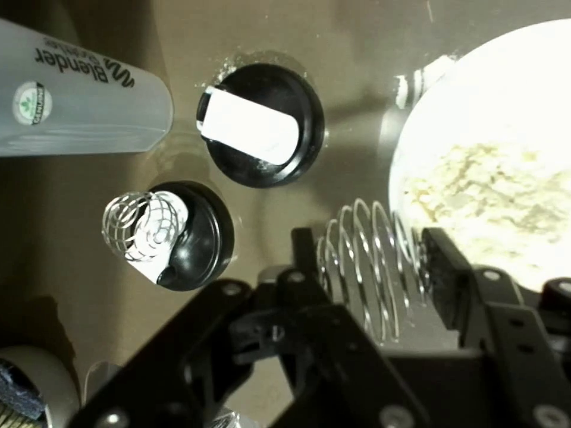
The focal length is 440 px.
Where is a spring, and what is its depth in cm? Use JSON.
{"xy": [141, 227], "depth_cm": 34.4}
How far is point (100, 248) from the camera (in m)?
0.431
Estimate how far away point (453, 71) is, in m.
0.234
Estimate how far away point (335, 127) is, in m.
0.330
